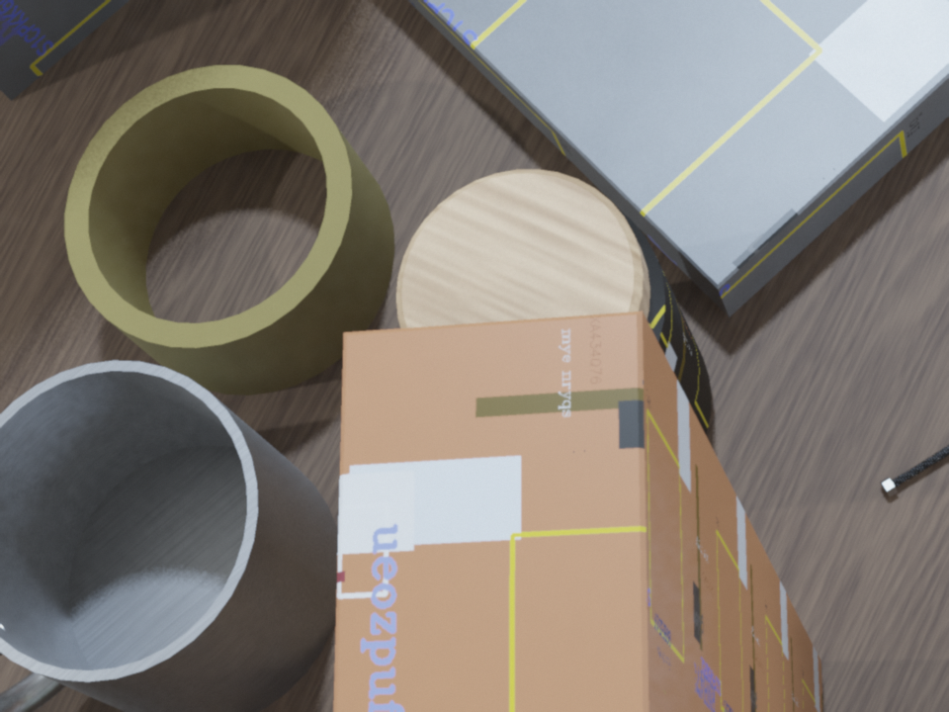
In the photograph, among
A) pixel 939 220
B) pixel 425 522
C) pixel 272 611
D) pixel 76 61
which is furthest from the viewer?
pixel 76 61

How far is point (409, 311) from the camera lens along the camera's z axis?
1.937 ft

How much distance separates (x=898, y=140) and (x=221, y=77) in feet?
0.672

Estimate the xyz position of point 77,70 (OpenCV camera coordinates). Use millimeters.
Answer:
(-133, -96, 771)

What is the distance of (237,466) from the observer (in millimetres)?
708

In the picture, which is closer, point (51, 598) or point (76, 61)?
point (51, 598)

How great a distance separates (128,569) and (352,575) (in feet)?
1.155

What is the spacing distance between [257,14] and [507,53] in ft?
0.335

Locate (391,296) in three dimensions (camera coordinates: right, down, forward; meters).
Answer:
(-0.026, -0.019, 0.718)

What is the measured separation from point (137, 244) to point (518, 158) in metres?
0.125

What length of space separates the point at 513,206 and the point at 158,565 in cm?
18.6

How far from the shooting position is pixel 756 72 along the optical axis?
0.683 m

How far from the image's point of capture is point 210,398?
632 mm

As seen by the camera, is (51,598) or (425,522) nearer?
(425,522)

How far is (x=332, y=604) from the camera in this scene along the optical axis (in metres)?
0.684

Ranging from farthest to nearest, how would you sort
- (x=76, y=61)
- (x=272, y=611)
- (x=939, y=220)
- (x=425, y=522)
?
(x=76, y=61)
(x=939, y=220)
(x=272, y=611)
(x=425, y=522)

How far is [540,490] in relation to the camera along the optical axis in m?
0.363

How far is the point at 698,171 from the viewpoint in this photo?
0.677m

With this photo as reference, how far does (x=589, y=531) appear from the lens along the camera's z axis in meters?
0.359

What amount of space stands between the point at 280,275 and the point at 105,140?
0.070 metres

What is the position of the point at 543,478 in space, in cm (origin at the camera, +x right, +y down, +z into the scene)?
(1.1, 1.9, 36.4)

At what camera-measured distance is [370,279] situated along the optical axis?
0.703 metres

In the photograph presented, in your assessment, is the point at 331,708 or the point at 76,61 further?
the point at 76,61
